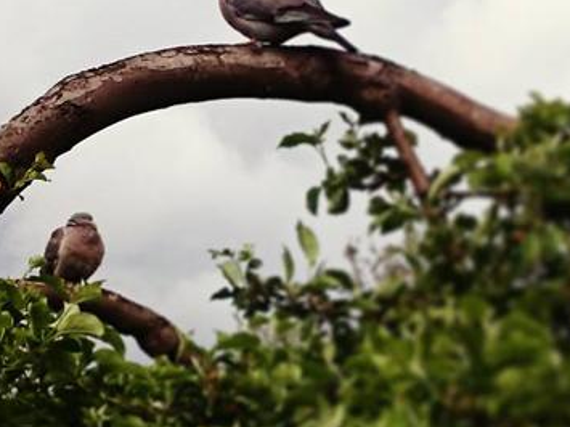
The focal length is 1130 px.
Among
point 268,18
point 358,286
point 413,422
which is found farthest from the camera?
point 268,18

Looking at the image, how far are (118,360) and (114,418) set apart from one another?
0.36 meters

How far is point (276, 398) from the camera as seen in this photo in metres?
2.51

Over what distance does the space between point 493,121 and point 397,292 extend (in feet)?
1.84

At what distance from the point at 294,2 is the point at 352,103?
82 centimetres

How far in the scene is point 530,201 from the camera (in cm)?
232

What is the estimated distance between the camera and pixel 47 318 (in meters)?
4.11

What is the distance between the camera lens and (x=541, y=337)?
2.05m

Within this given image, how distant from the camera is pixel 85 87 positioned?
13.4 ft

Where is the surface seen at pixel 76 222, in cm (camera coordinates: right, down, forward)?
(-136, 6, 732)

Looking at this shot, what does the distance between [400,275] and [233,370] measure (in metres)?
0.55

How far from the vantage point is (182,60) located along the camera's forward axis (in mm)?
3858

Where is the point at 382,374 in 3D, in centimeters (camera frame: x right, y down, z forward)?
(19, 32, 223)

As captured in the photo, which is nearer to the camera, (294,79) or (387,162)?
(387,162)

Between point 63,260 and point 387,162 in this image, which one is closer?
point 387,162

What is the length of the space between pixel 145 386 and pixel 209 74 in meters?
1.08

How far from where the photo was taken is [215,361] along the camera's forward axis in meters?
2.89

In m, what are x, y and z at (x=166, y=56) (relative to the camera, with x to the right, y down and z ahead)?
(-0.41, -0.54, 3.90)

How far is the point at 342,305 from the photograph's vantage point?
2673 millimetres

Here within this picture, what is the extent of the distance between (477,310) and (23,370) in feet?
7.71

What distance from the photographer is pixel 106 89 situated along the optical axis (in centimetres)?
405

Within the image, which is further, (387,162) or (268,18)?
(268,18)

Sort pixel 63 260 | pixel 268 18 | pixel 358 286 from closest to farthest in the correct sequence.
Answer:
pixel 358 286, pixel 268 18, pixel 63 260
